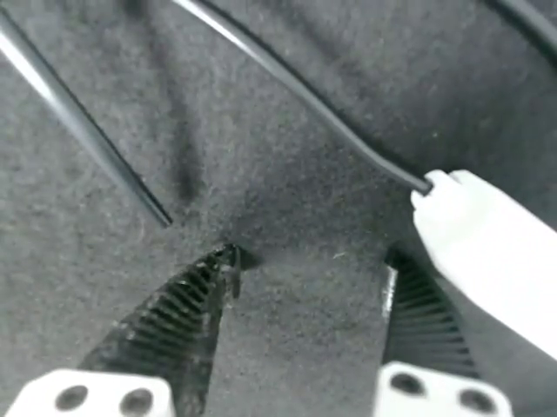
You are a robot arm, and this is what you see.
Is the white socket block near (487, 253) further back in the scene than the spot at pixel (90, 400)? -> yes
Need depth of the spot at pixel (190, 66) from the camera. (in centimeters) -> 8.2 cm
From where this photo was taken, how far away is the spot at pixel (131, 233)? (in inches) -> 4.3 in
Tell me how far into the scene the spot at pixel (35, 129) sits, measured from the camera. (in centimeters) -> 9.3 cm
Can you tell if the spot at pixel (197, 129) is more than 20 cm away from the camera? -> no
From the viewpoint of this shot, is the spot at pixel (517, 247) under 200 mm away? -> yes
